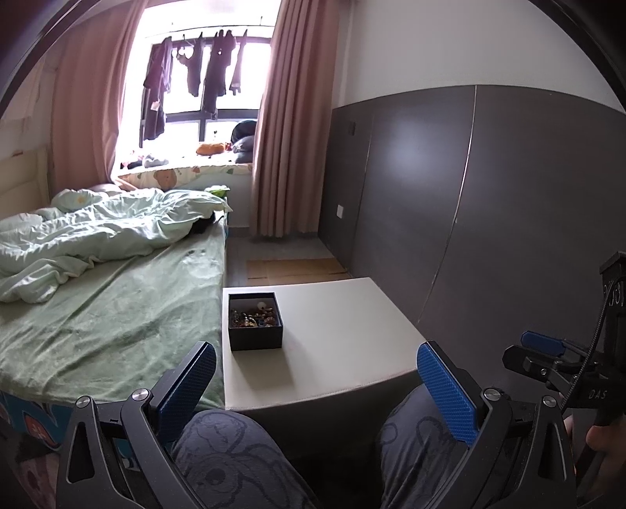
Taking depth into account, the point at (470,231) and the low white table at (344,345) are 0.607 m apart.
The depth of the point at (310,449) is 0.494 m.
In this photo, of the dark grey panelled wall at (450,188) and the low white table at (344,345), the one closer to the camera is the low white table.
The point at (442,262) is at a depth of 0.852 m.
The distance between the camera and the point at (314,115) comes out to 1.600 m.
